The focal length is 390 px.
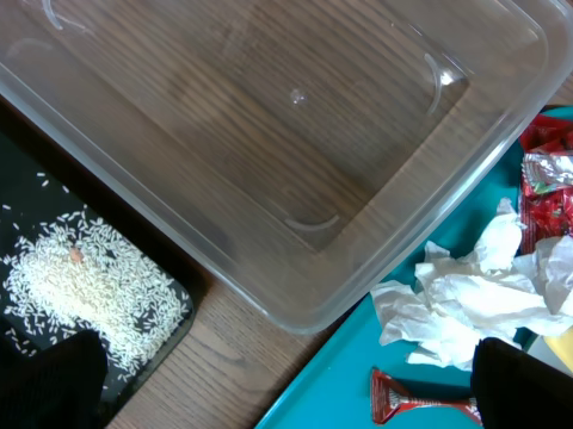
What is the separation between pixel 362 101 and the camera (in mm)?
260

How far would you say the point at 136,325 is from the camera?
1.028 feet

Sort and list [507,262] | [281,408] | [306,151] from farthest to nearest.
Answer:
[281,408] > [306,151] > [507,262]

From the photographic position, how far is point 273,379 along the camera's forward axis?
30.7 cm

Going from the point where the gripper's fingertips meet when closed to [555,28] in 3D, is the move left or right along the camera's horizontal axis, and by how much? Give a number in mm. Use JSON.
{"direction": "right", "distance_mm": 108}

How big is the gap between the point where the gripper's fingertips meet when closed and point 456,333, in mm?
167

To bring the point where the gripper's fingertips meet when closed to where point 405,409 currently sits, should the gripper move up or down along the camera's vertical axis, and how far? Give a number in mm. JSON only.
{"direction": "down", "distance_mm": 103}

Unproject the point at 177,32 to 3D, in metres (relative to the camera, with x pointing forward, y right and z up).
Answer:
(0.270, -0.076, 0.127)

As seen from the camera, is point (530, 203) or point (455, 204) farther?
point (530, 203)

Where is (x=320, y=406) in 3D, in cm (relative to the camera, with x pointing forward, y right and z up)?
(29.9, 2.6, -15.0)

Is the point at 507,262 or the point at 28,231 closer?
the point at 507,262

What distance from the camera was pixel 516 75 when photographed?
24.3 centimetres

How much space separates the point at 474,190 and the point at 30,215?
0.334 m

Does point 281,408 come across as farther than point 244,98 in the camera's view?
Yes

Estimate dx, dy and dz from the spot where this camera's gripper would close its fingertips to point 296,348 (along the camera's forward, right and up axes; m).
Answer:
(0.204, 0.008, -0.070)

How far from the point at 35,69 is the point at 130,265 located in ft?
0.538

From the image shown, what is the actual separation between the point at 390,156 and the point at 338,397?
18.5 centimetres

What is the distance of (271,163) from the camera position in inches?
10.88

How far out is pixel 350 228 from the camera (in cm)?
27.6

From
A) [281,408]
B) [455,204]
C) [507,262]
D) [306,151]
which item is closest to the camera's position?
[455,204]

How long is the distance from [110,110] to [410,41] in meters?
0.217

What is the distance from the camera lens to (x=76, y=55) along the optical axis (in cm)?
28.4

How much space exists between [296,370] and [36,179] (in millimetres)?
253

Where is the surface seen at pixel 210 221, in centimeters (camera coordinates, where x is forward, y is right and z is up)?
(29.1, -5.7, -0.5)

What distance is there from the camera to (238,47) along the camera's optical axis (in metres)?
0.266

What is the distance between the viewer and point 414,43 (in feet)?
0.815

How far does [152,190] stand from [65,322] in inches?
5.49
